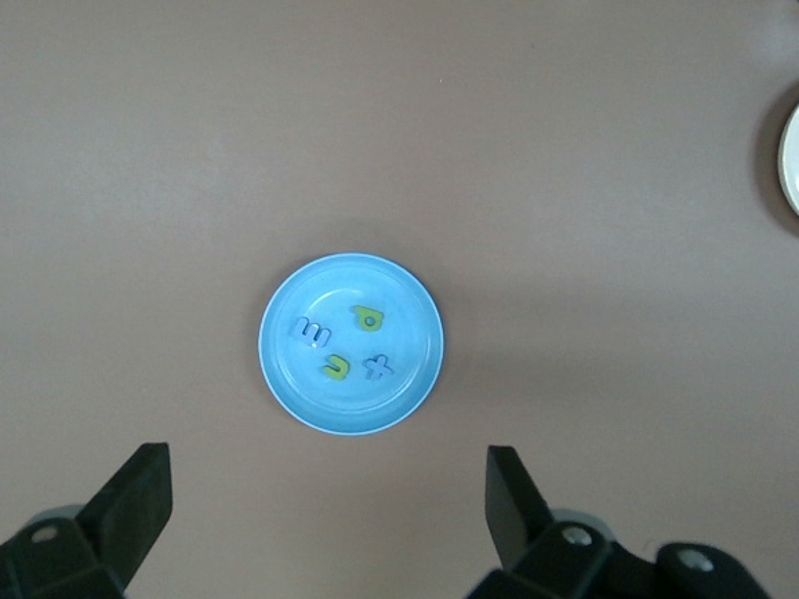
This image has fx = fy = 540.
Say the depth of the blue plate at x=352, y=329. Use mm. 600 mm from the camera.
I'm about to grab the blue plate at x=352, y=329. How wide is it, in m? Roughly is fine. Around 0.20 m across.
